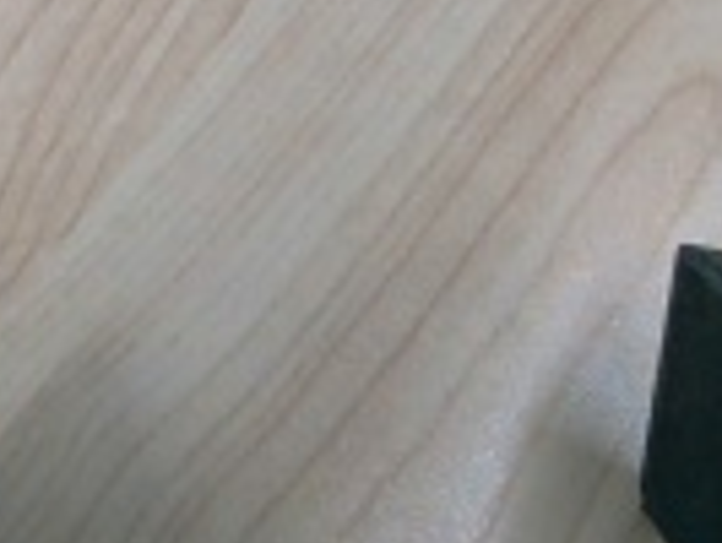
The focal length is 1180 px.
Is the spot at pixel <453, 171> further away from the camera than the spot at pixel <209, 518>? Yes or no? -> yes
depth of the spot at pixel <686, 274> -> roughly 3.6 in
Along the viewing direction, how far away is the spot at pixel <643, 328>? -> roughly 4.7 in
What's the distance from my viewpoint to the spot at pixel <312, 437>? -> roughly 4.3 in
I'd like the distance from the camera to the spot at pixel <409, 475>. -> roughly 4.2 in
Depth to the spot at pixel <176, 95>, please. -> roughly 5.0 in
